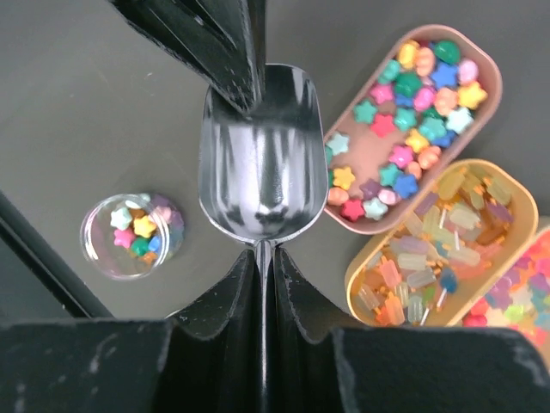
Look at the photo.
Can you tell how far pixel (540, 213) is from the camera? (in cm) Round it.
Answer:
34 centimeters
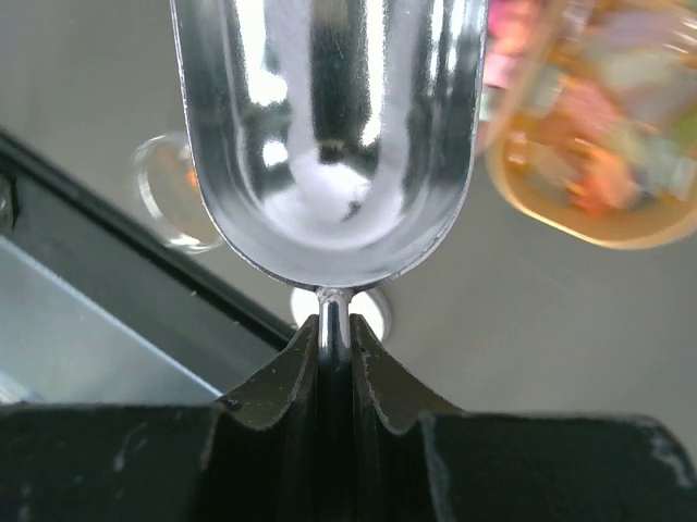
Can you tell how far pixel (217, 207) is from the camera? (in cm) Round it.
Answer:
10 centimeters
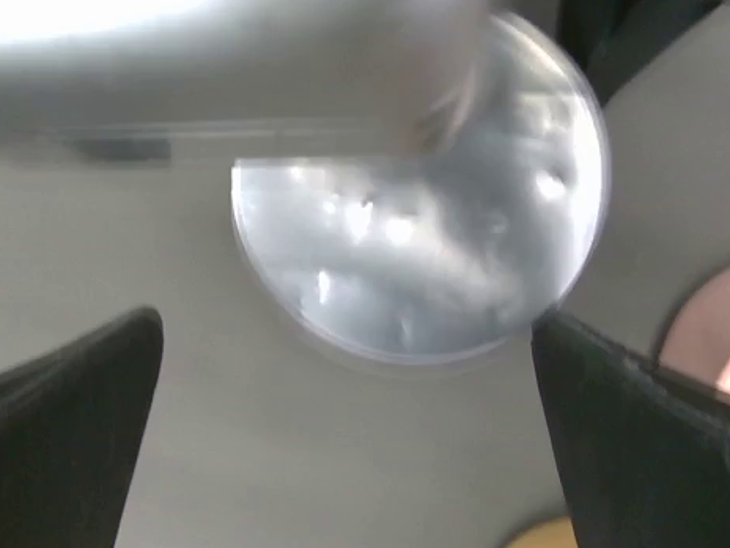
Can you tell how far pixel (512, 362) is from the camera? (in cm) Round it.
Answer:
22 centimeters
